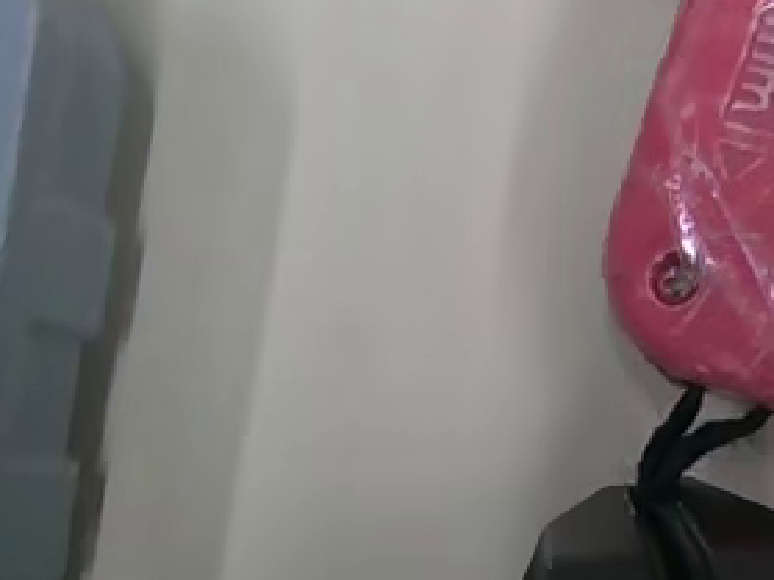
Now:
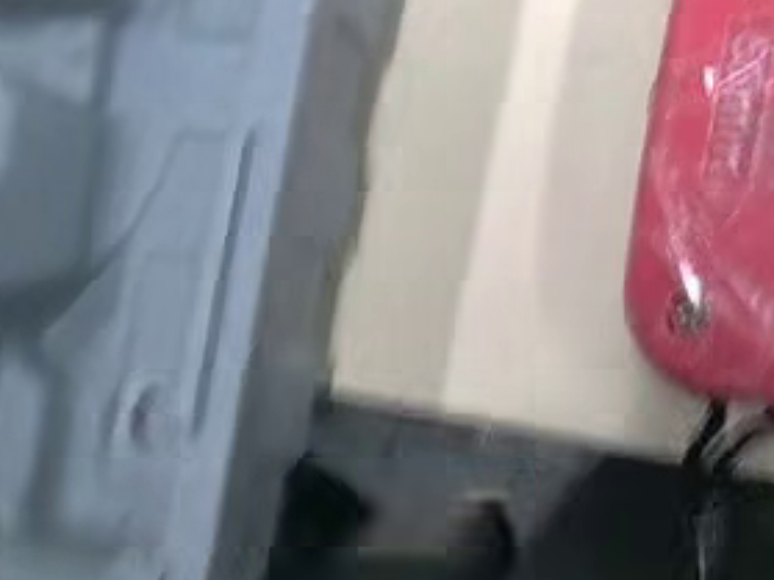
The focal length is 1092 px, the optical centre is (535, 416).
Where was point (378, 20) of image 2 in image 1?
[98, 304]
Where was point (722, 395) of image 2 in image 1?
moved
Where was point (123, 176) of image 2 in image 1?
out of view
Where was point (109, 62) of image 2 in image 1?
out of view
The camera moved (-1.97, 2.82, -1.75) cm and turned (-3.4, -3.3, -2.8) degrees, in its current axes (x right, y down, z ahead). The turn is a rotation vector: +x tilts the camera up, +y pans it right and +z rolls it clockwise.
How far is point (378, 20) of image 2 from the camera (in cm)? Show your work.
In image 1: (98, 304)
Lens distortion: small
Corrected for the turn = (98, 304) rotated by (3.4, 3.3, 2.8) degrees = (174, 222)
Shift in x = 174 - 378 = -204 px
Pixels from centre = 174 - 535 = -361 px
Depth = (focal length * move right - pixels from centre * move ahead) / shift = (1092 * (-1.97) - (-361) * (-1.75)) / (-204) = (-2151.24 - 631.75) / (-204) = -2782.99 / (-204) = 13.6 cm
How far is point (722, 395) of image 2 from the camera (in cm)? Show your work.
In image 1: it moved, so can't triangulate
Depth by eye: about 12.0 cm
